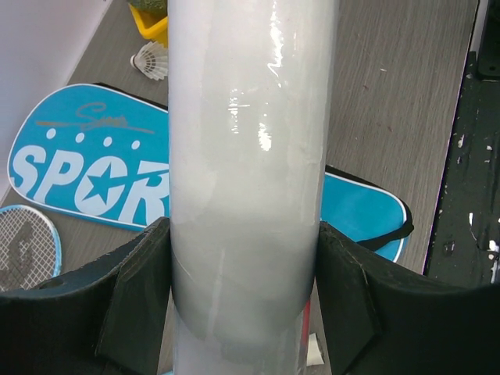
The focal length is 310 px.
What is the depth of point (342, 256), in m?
0.099
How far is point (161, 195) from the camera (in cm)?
45.1
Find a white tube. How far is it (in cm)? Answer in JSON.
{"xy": [251, 68], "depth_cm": 9.5}
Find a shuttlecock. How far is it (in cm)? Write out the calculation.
Location: (150, 60)
Edges: (143, 73), (163, 46)
Apparent span = sqrt((163 - 143)^2 + (73 - 46)^2) = 34 px
Real span ≈ 6.0 cm
Distance = focal length * real span / apparent span = 310 * 6.0 / 34 = 54.7 cm
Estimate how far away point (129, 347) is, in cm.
8.7
